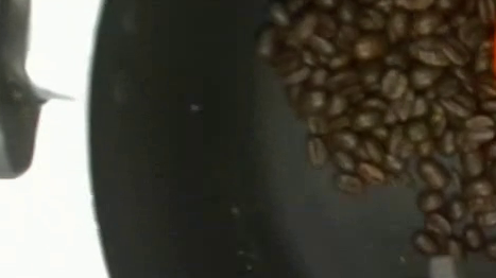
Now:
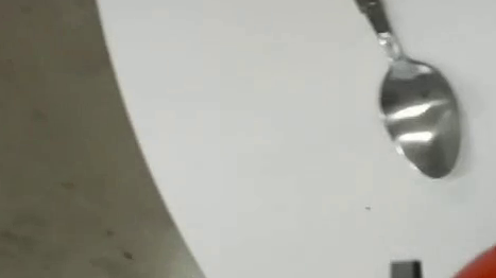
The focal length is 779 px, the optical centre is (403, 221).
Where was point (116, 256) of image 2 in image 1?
out of view
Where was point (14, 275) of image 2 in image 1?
out of view
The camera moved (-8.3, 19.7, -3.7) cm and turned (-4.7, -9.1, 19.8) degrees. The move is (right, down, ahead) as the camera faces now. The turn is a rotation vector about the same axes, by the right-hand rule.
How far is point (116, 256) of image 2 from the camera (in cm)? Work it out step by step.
Same point in image 1: out of view, so can't triangulate
Depth by eye: about 139.7 cm
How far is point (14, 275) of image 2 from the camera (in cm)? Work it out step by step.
Same point in image 1: out of view, so can't triangulate
Depth by eye: about 143.7 cm
